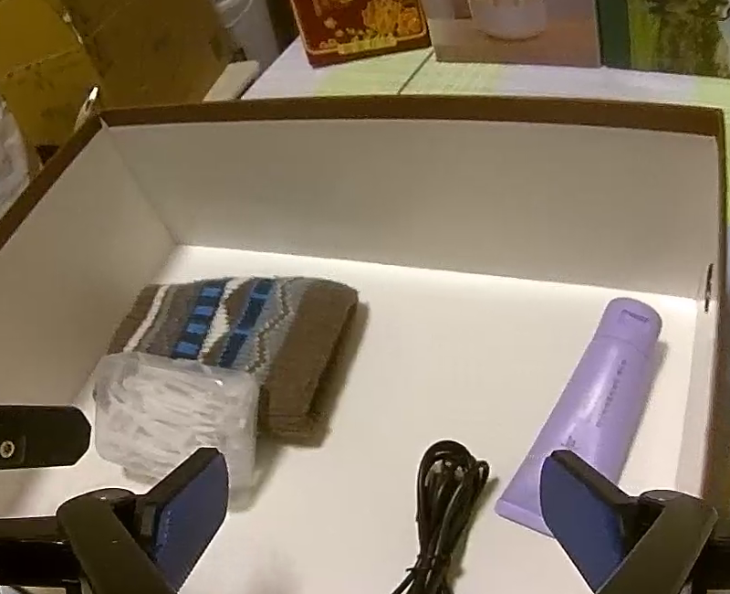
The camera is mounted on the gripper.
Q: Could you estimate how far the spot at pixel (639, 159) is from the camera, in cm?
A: Maybe 26.5cm.
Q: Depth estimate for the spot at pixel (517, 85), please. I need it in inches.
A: It's roughly 18.7in from the lens.
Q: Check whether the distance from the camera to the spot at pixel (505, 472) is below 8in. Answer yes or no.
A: No
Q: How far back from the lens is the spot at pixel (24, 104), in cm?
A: I'd estimate 101.3cm.
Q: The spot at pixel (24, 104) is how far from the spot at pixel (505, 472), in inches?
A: Roughly 41.0in in a straight line.
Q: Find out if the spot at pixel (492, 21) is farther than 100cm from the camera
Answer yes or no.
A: No
